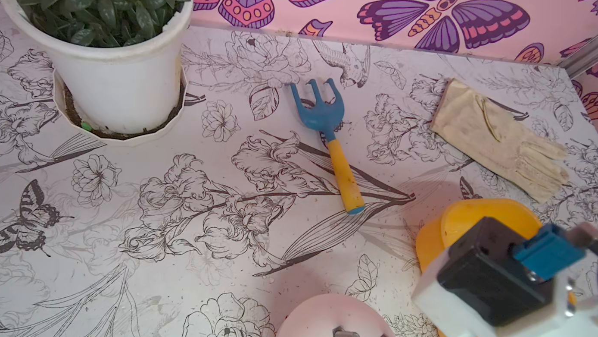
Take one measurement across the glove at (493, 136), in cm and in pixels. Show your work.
Real size ≈ 25.1 cm
Edge pixels: (440, 102), (565, 183)
Size in the image = √((565 - 440)² + (183 - 102)²) = 149 px
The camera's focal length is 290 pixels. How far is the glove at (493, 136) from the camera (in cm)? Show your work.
Depth = focal length × real size / size in the image = 290 × 25.1 / 149 = 48.9 cm
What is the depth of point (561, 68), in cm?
63.0
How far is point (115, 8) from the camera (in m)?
0.249
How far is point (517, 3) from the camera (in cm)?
51.6
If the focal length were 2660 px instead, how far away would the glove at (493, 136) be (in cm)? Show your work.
Depth = focal length × real size / size in the image = 2660 × 25.1 / 149 = 448.1 cm
